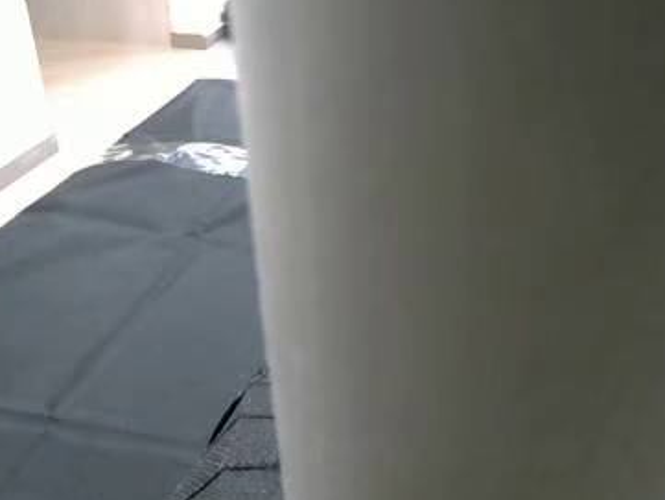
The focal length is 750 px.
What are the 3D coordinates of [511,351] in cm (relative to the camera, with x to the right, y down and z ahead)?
(1.2, 0.7, 4.9)

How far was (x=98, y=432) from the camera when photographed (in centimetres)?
39.5

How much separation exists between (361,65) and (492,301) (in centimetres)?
1.7

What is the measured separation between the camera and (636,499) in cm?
5.2

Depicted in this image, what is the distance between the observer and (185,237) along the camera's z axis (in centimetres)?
57.2

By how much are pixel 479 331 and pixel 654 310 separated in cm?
1.1

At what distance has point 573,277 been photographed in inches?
1.82

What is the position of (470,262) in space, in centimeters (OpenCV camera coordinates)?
(0.9, 0.1, 4.8)

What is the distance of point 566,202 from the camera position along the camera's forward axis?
0.146 ft

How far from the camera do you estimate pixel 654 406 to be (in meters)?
0.049

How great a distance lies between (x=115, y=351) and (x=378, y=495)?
0.419 m

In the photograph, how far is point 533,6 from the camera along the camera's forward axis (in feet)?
0.135

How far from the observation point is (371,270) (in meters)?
0.051

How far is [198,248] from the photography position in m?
0.559

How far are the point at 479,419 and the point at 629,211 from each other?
0.059ft

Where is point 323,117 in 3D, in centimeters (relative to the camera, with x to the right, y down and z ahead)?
(0.0, -0.8, 4.9)

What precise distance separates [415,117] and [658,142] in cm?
1.4

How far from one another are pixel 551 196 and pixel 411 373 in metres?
0.016
